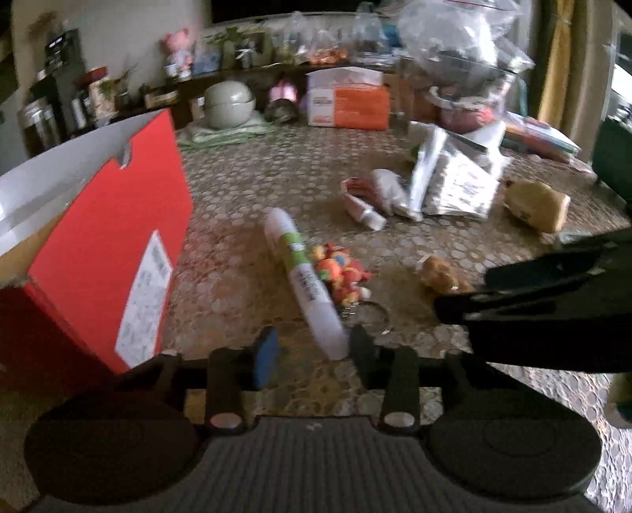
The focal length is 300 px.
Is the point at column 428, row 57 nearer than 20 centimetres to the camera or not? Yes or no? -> no
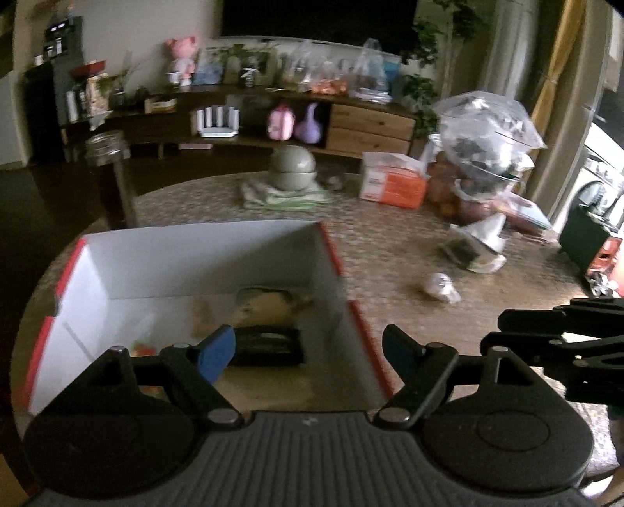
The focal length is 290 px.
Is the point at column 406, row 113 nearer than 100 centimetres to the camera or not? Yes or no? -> no
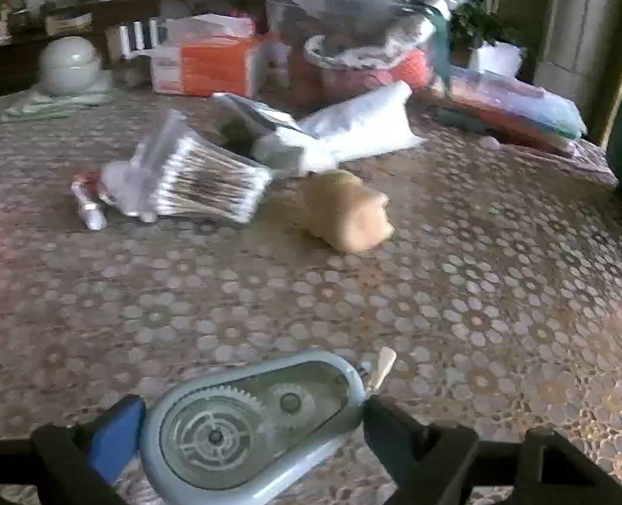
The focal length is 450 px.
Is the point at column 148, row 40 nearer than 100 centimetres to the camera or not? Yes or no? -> no
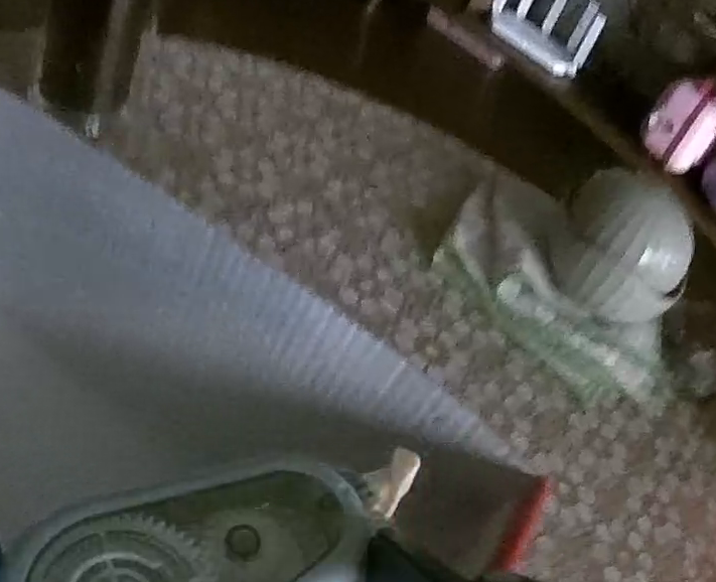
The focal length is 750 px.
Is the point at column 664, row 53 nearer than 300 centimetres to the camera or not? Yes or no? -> yes
